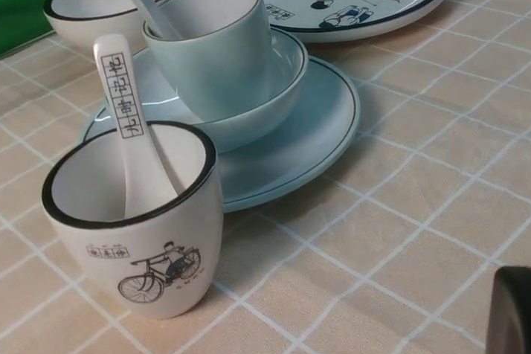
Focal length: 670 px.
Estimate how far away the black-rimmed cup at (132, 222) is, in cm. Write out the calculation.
Physical span ~ 6.9 cm
Opposite edges: (58, 232), (221, 212)
Apparent span = sqrt((221 - 58)**2 + (232 - 212)**2) = 164 px
Depth = focal length * physical span / apparent span = 670 * 6.9 / 164 = 28.2 cm
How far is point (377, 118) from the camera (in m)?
0.438
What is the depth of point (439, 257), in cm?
33.2
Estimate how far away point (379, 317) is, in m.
0.307
